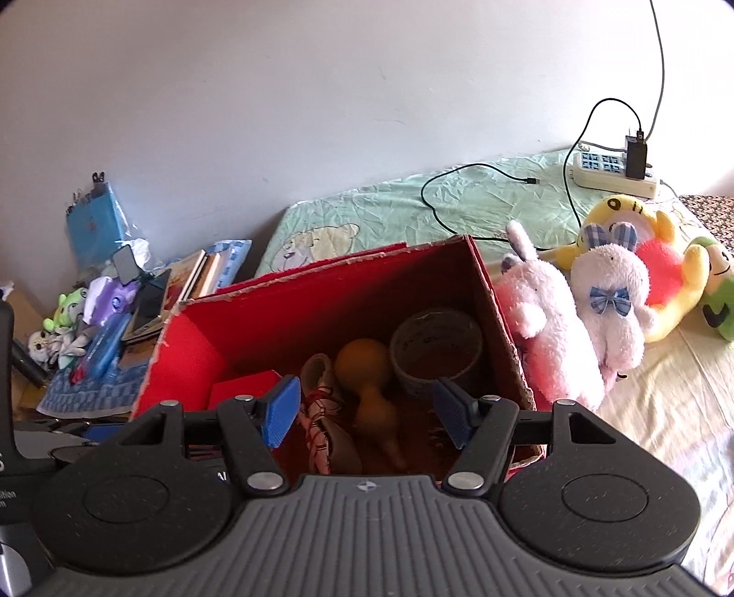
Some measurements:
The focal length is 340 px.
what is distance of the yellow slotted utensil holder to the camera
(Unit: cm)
not found
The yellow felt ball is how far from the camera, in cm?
can't see any yellow felt ball
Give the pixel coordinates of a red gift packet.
(242,385)
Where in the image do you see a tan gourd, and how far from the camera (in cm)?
(367,376), 29.4 cm
